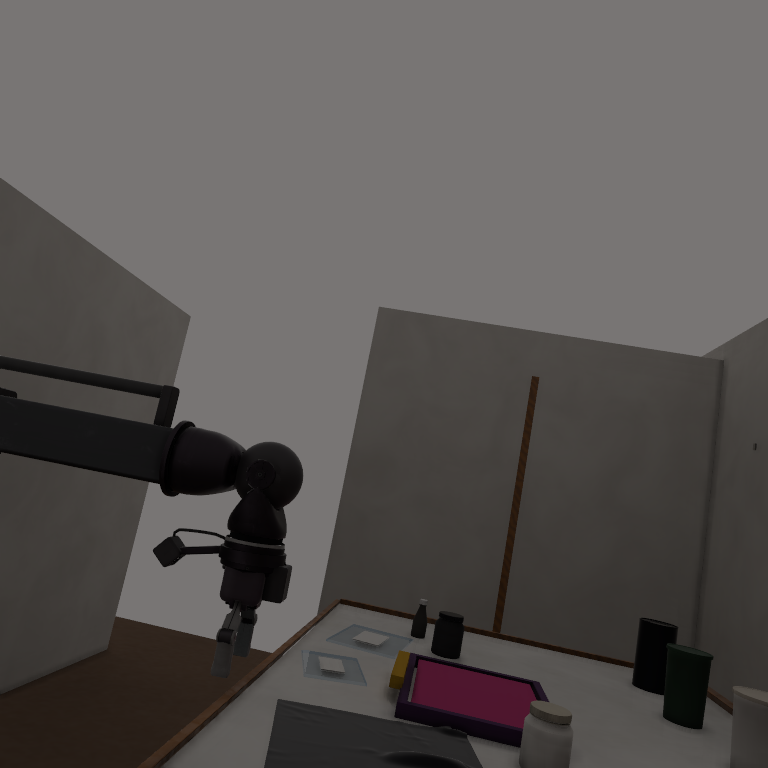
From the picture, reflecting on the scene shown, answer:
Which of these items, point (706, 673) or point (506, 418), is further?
point (506, 418)

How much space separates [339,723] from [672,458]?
2514 millimetres

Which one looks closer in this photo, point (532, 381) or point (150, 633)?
point (532, 381)

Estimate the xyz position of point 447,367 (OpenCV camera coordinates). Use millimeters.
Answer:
(346, -90, 3441)

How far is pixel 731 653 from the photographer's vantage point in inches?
105.70

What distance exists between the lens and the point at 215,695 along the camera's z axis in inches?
130.19

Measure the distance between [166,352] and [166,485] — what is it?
10.914ft

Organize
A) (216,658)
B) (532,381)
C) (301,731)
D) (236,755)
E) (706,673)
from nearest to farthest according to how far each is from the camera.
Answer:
(216,658), (236,755), (301,731), (706,673), (532,381)

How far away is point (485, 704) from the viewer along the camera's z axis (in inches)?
59.98

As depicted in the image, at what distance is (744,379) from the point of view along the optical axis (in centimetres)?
301.9

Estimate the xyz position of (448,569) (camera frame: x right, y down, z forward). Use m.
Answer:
(0.331, 0.953, 3.244)

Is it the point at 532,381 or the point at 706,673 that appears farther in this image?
the point at 532,381

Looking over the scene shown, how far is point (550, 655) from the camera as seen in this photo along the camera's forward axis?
2381 millimetres

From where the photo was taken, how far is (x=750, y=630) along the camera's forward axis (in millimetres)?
2560

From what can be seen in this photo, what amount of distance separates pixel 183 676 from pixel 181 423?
334.8 cm

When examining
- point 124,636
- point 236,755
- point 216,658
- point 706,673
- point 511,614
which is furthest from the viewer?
point 124,636

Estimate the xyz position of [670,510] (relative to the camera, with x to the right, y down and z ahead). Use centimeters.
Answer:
(144.7, 63.9, 319.0)

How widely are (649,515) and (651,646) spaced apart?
117.3 centimetres

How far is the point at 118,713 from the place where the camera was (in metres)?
2.860

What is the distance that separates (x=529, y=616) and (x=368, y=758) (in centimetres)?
219.8

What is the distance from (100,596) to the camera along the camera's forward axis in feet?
11.551

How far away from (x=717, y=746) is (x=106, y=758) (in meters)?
2.155

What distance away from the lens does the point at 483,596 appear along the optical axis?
126.09 inches
